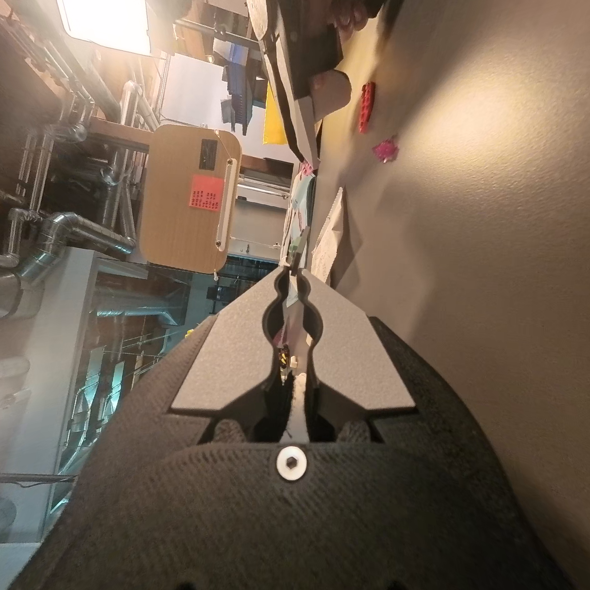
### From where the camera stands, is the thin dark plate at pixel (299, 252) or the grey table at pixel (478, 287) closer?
the grey table

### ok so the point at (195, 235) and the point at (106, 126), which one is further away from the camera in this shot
the point at (106, 126)

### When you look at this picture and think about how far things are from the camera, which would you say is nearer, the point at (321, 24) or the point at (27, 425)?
the point at (321, 24)

